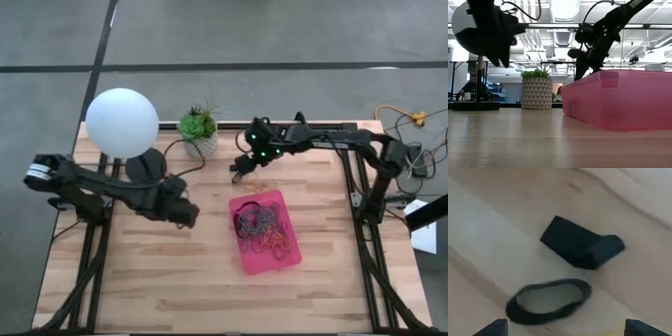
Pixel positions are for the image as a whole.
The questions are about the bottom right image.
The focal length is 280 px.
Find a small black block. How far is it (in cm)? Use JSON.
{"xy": [581, 242], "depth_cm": 17.5}
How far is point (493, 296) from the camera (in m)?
0.21
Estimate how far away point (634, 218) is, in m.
0.18
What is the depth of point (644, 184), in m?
0.17
